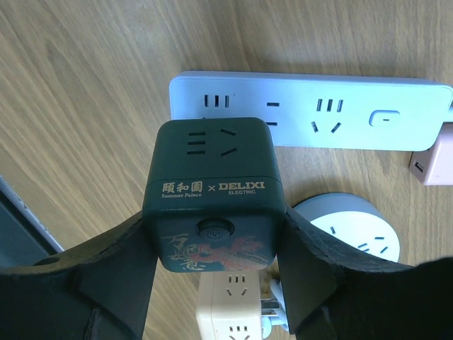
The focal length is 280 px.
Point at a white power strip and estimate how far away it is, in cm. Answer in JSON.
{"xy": [323, 111], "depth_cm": 17.4}
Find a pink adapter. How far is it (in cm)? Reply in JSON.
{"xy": [432, 166], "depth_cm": 19.2}
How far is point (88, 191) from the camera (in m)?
0.247
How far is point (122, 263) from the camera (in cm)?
9.3
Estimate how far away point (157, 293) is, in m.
0.315
